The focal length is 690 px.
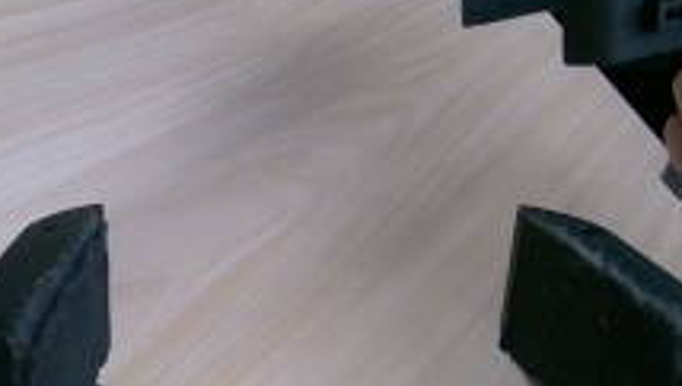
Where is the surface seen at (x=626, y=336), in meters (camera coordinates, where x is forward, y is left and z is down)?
(0.080, -0.031, 0.016)

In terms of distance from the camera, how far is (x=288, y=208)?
1.031 feet

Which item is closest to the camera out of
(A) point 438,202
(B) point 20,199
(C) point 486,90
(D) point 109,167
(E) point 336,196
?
(B) point 20,199

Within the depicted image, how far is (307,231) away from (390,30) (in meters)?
0.17

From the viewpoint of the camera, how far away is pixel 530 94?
478mm

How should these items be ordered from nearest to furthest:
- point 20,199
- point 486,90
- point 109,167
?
1. point 20,199
2. point 109,167
3. point 486,90

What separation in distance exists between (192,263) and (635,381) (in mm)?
215

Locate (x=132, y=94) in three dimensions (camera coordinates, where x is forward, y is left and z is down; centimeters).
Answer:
(29.5, 9.2, -4.3)

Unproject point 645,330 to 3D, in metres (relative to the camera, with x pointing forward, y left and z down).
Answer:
(0.077, -0.031, 0.014)

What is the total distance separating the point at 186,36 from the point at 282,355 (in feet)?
0.52

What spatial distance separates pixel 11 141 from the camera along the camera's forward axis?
0.25m

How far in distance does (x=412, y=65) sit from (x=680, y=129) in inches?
6.75

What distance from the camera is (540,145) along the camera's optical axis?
1.491 ft

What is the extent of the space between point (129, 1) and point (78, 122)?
78mm

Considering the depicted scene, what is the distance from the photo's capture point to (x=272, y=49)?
35.9 cm

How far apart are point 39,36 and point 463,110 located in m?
0.25

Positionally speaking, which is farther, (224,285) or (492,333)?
(492,333)

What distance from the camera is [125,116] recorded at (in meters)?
0.29

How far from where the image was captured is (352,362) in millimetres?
294

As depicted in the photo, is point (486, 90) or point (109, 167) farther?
point (486, 90)

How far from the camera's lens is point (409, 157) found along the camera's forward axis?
37.9 cm

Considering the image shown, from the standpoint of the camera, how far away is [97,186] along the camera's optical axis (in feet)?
0.87

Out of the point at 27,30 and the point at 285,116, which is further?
the point at 285,116
